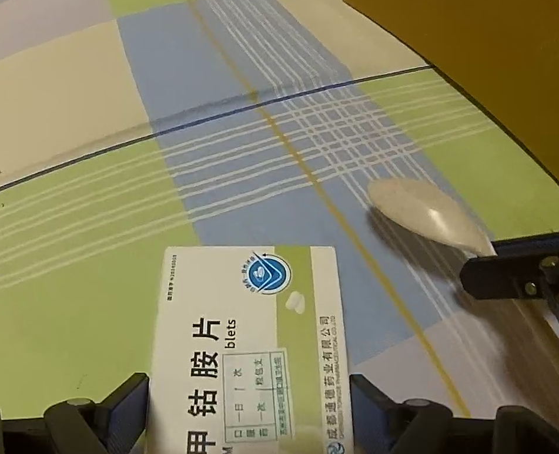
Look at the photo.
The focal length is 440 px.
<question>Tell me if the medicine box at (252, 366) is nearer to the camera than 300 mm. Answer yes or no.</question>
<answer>yes</answer>
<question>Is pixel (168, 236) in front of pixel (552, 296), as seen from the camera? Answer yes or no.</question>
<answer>no</answer>
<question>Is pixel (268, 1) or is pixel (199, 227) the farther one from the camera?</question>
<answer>pixel (268, 1)</answer>
